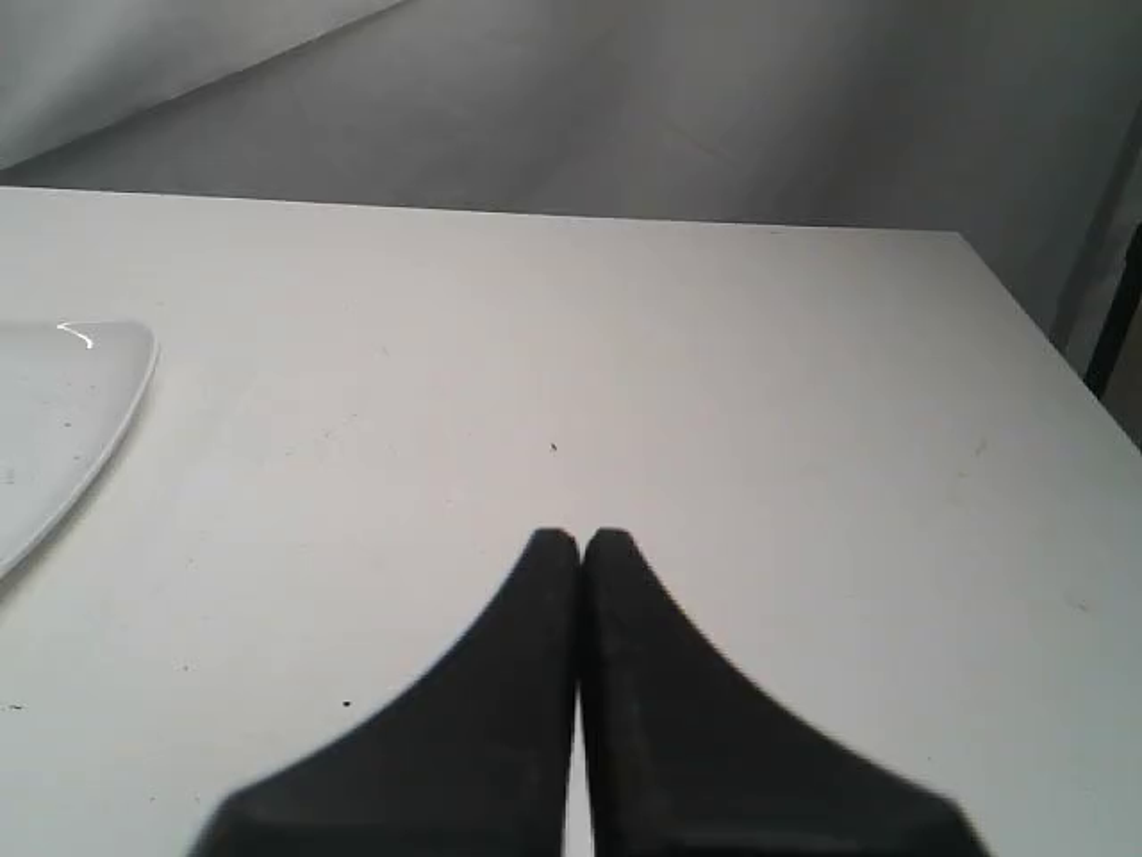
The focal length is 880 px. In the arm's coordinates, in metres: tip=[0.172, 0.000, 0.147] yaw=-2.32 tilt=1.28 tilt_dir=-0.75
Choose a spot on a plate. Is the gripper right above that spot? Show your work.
Plate: at (63, 402)
Going straight down, the gripper lands: below the image
Error right in the image ≈ -0.237 m
Error up in the image ≈ 0.263 m
Image right, in the arm's axes = (cos(yaw), sin(yaw)) = (cos(-2.32), sin(-2.32)) = (-0.681, -0.732)
Image up, in the arm's axes = (-sin(yaw), cos(yaw)) = (0.732, -0.681)
Move = error right * image right + error up * image up = -0.237 * (-0.681, -0.732) + 0.263 * (0.732, -0.681) = (0.354, -0.006) m
Goal = tip + move = (0.172, 0.000) + (0.354, -0.006) = (0.526, -0.006) m
Distance to move = sqrt(0.354^2 + (-0.006)^2) = 0.354 m
Lined up (within 0.02 m)? 0.354 >= 0.02, so no
